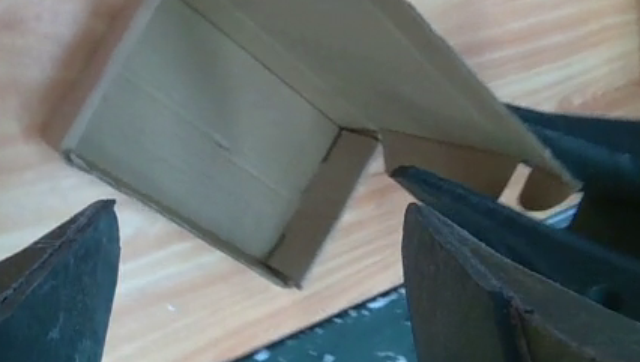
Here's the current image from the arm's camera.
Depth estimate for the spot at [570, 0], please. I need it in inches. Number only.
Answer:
16.8
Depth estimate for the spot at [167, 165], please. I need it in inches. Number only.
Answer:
10.9
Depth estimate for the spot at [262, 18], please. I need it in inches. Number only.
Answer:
9.9
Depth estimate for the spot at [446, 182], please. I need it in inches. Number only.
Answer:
9.1
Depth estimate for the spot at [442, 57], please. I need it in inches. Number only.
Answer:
7.8
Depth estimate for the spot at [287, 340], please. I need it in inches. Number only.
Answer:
13.3
